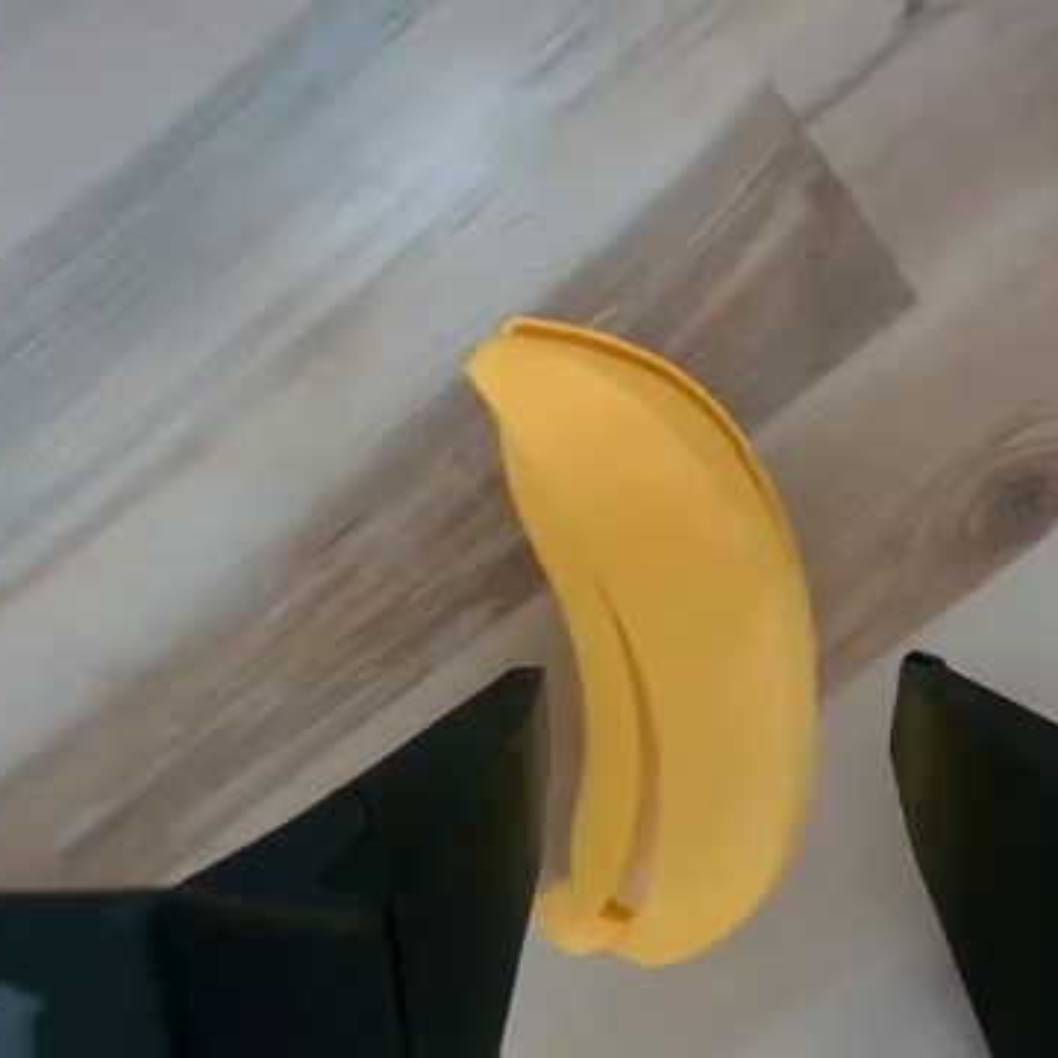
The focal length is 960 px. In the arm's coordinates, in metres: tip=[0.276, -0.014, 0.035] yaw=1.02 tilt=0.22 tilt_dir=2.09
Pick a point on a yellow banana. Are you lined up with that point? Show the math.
Yellow banana: at (662, 677)
Going straight down, the gripper lands at: (692, 666)
Offset right in the image ≈ -0.004 m
Offset up in the image ≈ -0.001 m
Image right, in the arm's axes = (cos(yaw), sin(yaw)) = (cos(1.02), sin(1.02)) = (0.523, 0.852)
Image up, in the arm's axes = (-sin(yaw), cos(yaw)) = (-0.852, 0.523)
Move = offset right × image right + offset up × image up = -0.004 × (0.523, 0.852) + (-0.001) × (-0.852, 0.523) = (-0.001, -0.004) m
Goal = tip + move = (0.276, -0.014) + (-0.001, -0.004) = (0.275, -0.018) m
Length of the move = √((-0.001)² + (-0.004)²) = 0.004 m
Lined up (within 0.02 m)? 0.004 < 0.02, so yes
